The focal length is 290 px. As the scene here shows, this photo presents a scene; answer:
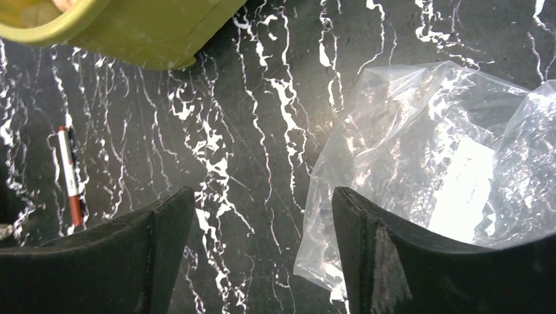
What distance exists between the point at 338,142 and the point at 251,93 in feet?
0.378

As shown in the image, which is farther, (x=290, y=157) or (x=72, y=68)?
(x=72, y=68)

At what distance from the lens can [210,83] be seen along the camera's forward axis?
34.5 centimetres

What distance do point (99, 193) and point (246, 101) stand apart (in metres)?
0.249

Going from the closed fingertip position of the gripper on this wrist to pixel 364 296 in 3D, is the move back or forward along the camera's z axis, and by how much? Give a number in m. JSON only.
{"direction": "back", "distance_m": 0.079}

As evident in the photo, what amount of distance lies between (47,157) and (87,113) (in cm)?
9.9

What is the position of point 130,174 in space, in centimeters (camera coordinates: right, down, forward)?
(-19.9, 1.9, 37.9)

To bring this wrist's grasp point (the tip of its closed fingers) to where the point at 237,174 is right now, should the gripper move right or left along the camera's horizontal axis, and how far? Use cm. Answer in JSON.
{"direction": "left", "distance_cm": 4.0}

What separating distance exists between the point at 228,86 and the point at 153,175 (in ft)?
0.502

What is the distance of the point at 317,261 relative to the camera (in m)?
0.296

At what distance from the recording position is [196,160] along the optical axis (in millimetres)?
353

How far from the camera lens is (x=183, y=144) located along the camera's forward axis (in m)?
0.357

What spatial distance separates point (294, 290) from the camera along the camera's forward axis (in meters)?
0.324

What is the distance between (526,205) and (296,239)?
8.90 inches

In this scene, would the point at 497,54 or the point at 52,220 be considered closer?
the point at 497,54

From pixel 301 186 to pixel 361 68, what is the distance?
0.143 meters

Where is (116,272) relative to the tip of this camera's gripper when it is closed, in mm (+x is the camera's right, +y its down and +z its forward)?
(-24, 5, -94)

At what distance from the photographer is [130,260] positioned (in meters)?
0.061

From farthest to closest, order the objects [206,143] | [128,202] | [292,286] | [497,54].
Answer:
[128,202]
[206,143]
[292,286]
[497,54]

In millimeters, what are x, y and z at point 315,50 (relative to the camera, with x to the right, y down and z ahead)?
(40, -120, 311)

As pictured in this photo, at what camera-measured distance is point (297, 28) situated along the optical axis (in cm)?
31.5

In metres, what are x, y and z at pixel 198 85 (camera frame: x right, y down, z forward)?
(-0.098, -0.092, 0.349)

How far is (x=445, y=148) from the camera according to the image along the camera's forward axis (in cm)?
28.0

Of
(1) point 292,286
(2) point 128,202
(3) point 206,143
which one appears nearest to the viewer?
(1) point 292,286

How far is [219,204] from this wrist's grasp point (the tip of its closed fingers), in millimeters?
210

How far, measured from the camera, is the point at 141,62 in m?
0.294

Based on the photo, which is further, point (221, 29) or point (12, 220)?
point (12, 220)
